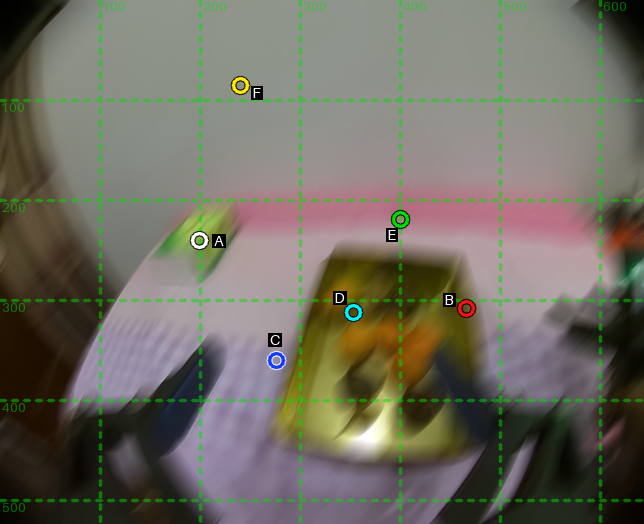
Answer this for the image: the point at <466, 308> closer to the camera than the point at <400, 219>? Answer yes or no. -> yes
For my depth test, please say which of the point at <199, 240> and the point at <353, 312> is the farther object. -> the point at <199, 240>
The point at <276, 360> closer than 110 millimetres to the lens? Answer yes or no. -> no
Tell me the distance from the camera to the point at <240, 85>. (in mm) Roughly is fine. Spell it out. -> three hundred ninety-two millimetres
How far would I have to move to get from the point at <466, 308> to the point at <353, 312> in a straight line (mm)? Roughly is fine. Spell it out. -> one hundred thirty-nine millimetres
